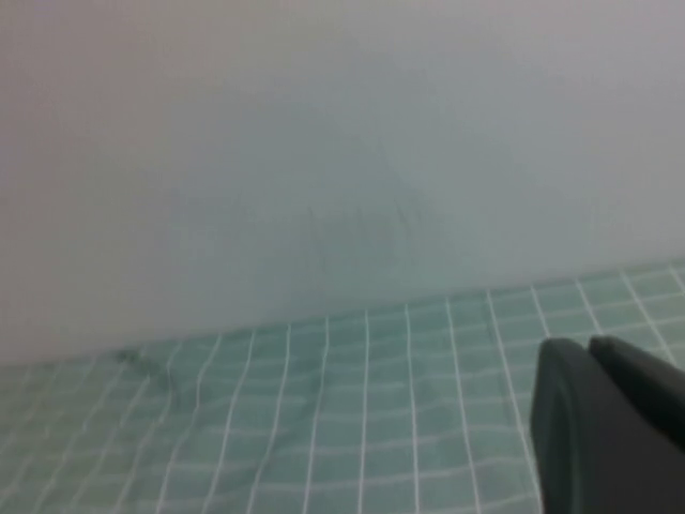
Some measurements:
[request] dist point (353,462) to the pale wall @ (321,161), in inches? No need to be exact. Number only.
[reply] 12
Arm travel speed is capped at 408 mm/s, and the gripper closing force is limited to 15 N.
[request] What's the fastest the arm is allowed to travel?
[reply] 408 mm/s
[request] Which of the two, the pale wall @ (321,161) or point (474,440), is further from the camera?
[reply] pale wall @ (321,161)
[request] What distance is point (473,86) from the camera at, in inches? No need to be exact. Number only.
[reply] 24
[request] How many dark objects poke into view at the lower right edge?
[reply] There appears to be one dark object there.
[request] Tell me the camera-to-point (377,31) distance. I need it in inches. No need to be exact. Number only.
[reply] 23
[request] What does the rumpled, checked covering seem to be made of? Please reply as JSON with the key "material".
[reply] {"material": "fabric"}
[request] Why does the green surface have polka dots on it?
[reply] It doesn't have polka dots; it has a grid of pale crossing lines.
